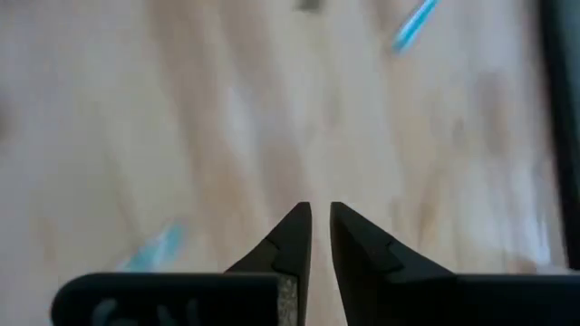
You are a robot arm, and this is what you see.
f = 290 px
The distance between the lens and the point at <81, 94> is 7 in.
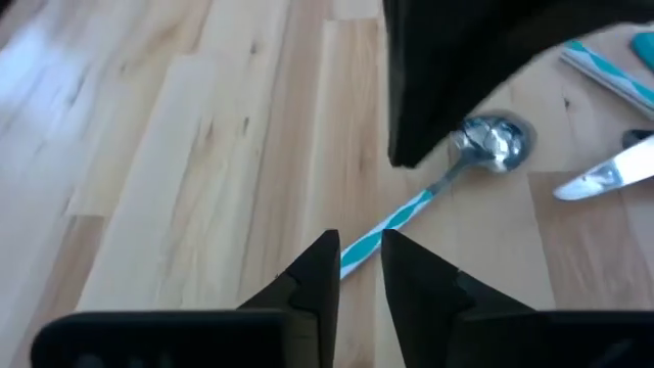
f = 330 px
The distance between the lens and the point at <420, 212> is 8 in.
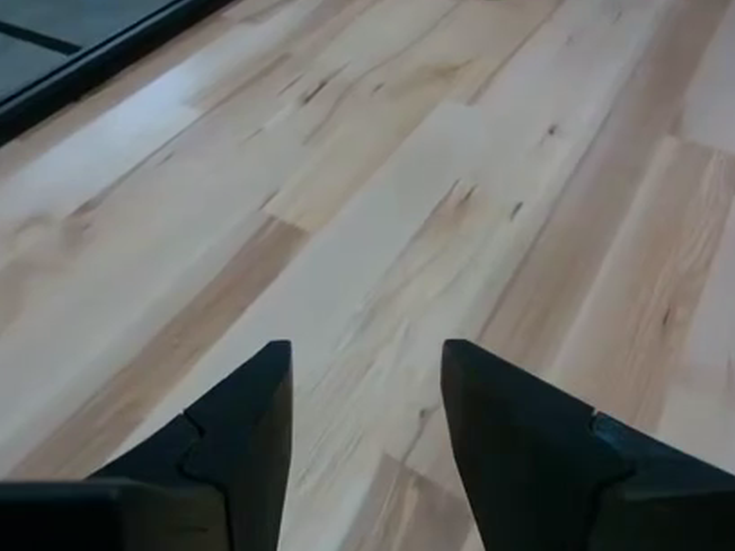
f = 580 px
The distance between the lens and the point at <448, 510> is 9 in.
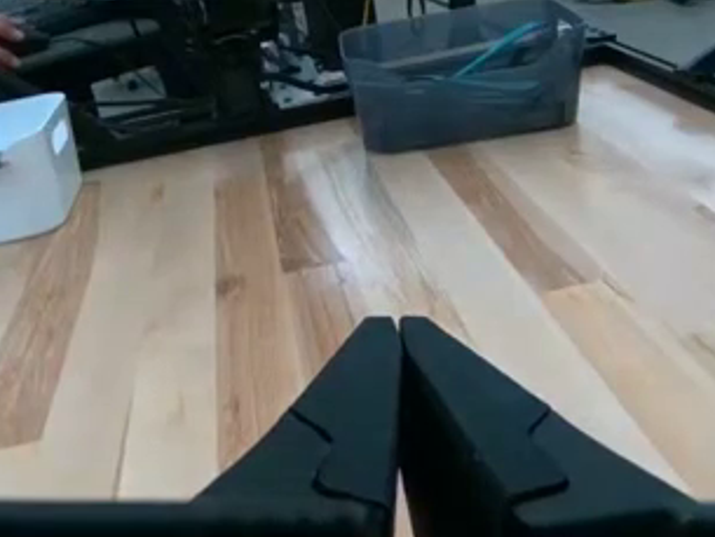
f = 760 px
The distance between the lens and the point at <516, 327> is 15 in.
